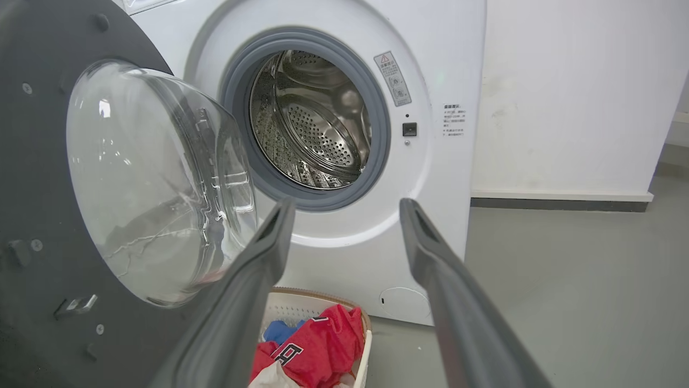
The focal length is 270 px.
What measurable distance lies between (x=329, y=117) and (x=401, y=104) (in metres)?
0.471

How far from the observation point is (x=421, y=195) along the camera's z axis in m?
0.462

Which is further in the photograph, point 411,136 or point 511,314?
point 511,314

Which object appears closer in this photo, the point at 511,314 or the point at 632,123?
the point at 511,314

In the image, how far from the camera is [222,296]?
2.92 inches

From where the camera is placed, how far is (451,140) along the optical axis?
1.328ft

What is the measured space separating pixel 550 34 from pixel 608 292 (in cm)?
72.9

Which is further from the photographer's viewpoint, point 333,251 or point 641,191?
point 641,191

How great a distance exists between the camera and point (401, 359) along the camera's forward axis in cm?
58.9

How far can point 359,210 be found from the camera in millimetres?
541

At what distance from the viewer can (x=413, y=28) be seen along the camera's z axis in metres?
0.355

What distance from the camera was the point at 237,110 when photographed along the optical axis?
54.3 centimetres

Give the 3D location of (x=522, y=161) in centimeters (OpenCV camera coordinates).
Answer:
(65.5, -10.7, 95.4)

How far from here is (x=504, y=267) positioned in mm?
781

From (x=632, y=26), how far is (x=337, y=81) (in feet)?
2.737

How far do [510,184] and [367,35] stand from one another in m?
0.889

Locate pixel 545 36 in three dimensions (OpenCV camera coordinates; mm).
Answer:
(605, -456, 766)
